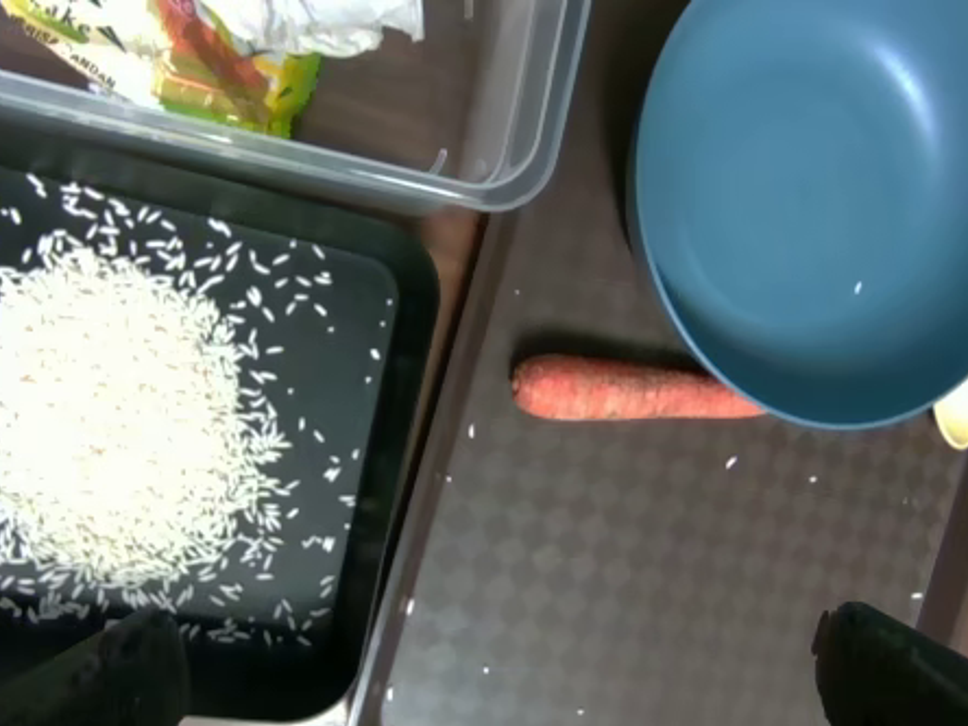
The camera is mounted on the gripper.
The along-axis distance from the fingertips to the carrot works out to 18.8 centimeters.
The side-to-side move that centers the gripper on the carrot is 3.0 centimeters right.
